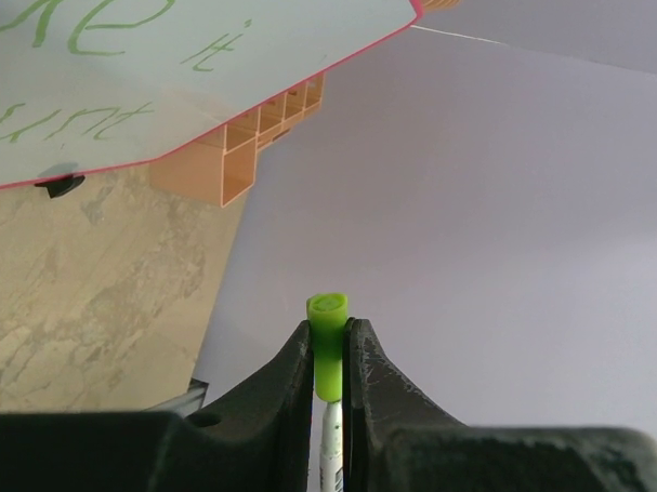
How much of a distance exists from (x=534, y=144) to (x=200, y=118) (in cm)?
62.0

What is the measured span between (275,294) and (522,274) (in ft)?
1.414

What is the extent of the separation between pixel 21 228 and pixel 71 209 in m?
0.055

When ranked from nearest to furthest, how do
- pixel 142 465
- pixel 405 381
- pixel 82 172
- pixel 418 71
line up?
pixel 142 465
pixel 405 381
pixel 82 172
pixel 418 71

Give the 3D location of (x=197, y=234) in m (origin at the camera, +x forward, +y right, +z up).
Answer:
(0.686, -0.187, 0.017)

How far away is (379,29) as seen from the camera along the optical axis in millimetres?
362

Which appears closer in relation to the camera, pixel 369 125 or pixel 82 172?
pixel 82 172

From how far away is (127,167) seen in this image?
46.7 centimetres

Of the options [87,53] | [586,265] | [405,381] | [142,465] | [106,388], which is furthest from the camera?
[586,265]

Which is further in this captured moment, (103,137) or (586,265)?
(586,265)

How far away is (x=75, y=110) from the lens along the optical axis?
250 mm

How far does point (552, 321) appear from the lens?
2.448 feet

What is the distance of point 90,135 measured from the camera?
1.004 ft

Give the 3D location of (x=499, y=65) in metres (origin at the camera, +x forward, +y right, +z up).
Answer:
(0.822, 0.311, 0.328)

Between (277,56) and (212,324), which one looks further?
(212,324)

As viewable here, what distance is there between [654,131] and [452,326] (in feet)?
1.583

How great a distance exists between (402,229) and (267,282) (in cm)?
25.8

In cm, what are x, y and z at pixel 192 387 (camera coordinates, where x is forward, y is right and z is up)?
(82.0, -23.4, -24.5)

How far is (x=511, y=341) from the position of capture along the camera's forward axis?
0.755 m

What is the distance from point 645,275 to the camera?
72.7 centimetres

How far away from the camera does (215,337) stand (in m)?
0.851

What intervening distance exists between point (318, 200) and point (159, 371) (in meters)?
0.384

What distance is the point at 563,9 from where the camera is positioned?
702 mm
